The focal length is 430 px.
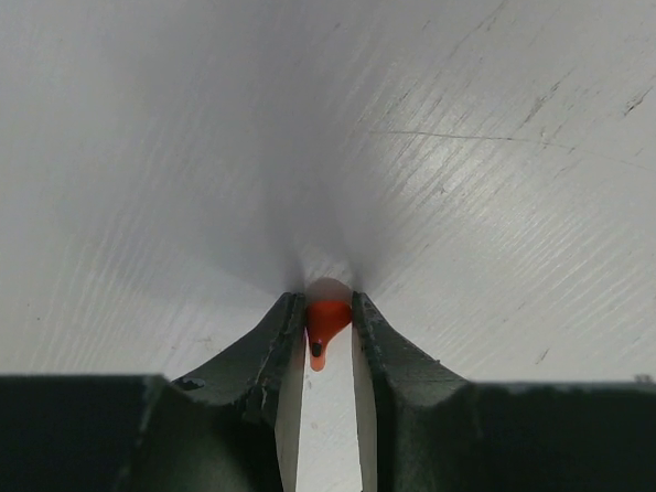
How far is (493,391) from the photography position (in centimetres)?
3.3

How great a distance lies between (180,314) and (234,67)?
8.7 cm

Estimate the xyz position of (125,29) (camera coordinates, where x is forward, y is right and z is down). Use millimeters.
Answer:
(105, -50, -53)

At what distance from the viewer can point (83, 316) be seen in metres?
0.153

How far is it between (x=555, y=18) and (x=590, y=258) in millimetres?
75

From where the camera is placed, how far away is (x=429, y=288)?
145 millimetres

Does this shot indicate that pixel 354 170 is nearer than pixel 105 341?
Yes

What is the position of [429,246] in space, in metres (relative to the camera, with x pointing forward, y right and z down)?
(0.137, 0.032, 0.000)

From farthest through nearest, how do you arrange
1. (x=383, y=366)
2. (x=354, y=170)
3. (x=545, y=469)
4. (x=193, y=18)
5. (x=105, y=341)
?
(x=105, y=341) > (x=354, y=170) > (x=193, y=18) > (x=383, y=366) > (x=545, y=469)

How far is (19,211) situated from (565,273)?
17.4 cm

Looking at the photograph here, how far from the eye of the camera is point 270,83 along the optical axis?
11.1cm

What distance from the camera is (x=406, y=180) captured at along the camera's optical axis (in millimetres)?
125

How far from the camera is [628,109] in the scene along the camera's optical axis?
11.4 centimetres

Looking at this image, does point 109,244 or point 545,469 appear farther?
point 109,244

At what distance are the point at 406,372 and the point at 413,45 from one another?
0.256 feet

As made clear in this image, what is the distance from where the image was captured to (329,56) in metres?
0.108

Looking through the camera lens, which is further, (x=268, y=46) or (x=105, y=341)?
(x=105, y=341)

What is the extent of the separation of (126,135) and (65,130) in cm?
1.7

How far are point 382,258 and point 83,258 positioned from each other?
9.7 centimetres

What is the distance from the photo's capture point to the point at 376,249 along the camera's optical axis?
13.8cm

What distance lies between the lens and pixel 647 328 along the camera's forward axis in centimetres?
15.4

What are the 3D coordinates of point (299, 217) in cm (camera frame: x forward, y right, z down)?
(13.2, -0.9, -0.9)

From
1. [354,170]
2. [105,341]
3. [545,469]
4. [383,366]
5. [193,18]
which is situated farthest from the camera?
[105,341]
